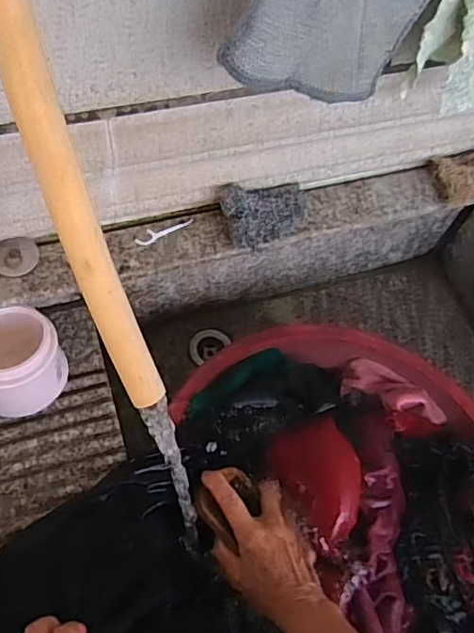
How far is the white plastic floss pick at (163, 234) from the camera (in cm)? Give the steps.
Endpoints: (137, 245), (192, 218)
Physical size ~ 6.6 cm
Apparent size = sqrt((192 - 137)**2 + (245 - 218)**2) = 61 px
Focal length ~ 550 px
Distance = focal length * physical size / apparent size = 550 * 6.6 / 61 = 59.5 cm
